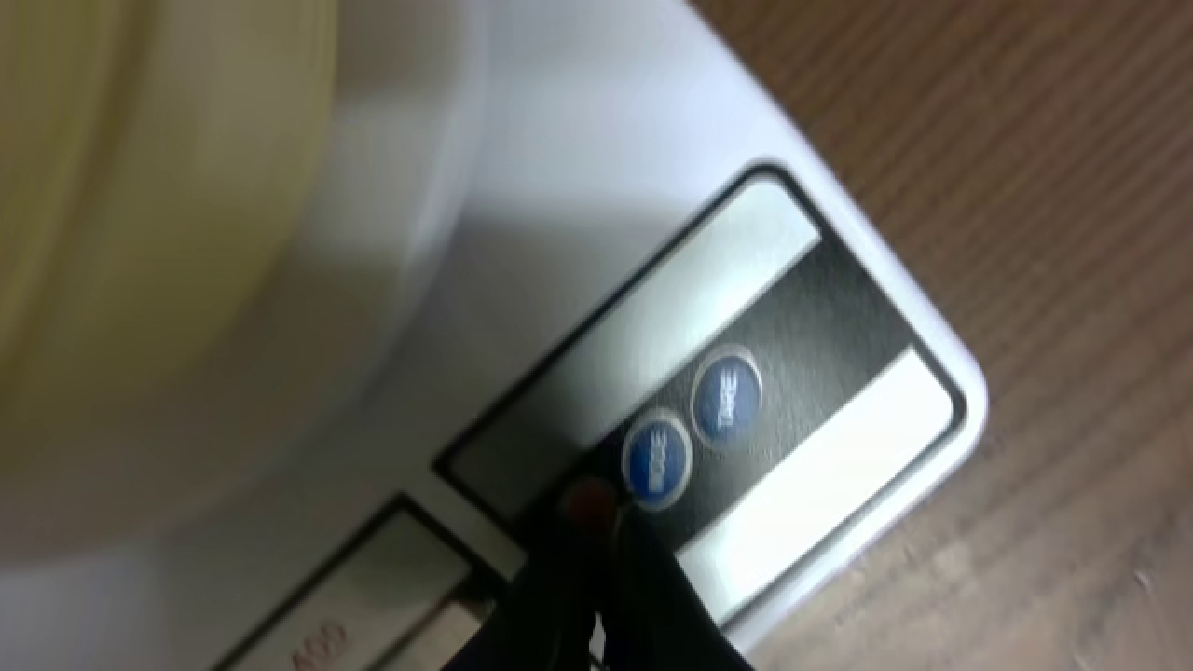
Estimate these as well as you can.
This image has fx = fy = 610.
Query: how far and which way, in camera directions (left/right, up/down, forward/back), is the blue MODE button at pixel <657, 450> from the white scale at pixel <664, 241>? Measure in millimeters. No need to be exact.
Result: 1 millimetre to the left; 31 millimetres down; 6 millimetres forward
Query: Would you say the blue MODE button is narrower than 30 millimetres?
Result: yes
